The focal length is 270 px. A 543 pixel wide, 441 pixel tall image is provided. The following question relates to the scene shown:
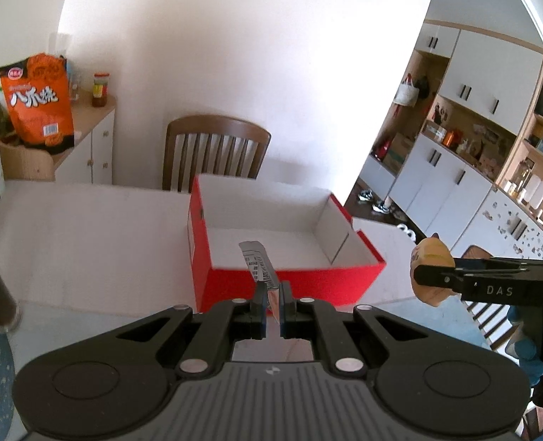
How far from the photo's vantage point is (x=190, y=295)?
1.209ft

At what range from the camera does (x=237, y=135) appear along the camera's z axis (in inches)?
43.34

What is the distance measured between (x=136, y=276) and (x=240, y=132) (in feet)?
2.860

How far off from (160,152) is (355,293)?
3.398 feet

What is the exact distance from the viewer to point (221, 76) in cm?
97.5

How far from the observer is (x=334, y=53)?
1008mm

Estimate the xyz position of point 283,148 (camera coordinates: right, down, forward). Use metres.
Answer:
(0.057, -0.352, 1.264)

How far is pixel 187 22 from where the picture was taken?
78.7 centimetres

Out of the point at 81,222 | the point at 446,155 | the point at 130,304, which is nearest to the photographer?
the point at 130,304

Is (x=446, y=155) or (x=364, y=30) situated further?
(x=446, y=155)

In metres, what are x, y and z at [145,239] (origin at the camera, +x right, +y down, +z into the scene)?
(-0.220, 0.033, 0.424)

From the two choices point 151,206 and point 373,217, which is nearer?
point 151,206

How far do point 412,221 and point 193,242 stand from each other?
8.584 ft

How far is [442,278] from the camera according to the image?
19.7 cm

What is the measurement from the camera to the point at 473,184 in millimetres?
1799

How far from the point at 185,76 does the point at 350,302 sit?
39.82 inches

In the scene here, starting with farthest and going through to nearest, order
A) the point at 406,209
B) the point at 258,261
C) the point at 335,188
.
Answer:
the point at 406,209, the point at 335,188, the point at 258,261

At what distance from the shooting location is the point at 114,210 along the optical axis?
1.486 feet

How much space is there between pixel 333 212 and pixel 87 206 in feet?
1.636

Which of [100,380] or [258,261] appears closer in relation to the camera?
[100,380]

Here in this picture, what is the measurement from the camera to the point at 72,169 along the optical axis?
0.561m

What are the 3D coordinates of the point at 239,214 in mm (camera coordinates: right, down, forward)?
(-61, -12, 506)

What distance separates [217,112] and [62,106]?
73.3 cm
